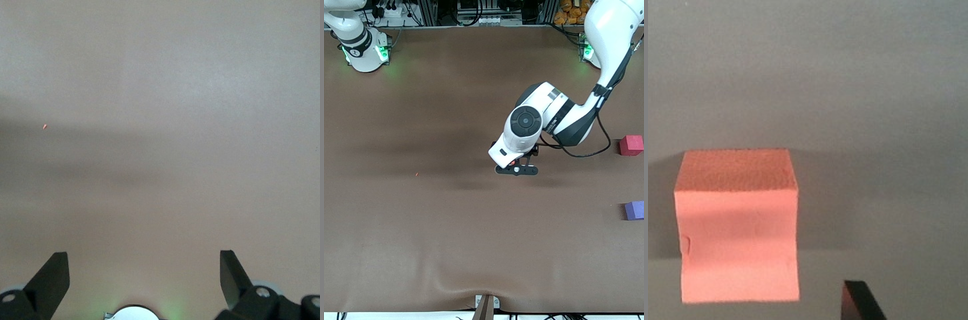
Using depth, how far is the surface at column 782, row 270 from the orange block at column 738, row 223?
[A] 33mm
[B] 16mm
[A] 33mm

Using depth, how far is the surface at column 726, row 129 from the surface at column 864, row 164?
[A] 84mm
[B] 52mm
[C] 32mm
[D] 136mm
[A] 84mm

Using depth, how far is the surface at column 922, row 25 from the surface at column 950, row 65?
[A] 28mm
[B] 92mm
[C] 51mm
[A] 28mm

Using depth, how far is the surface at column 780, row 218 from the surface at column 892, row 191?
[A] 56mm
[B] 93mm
[B] 93mm

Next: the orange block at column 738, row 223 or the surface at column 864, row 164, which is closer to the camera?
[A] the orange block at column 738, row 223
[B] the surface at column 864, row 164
[A] the orange block at column 738, row 223

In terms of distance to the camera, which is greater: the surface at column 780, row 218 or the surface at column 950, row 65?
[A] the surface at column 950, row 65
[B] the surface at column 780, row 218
[A] the surface at column 950, row 65

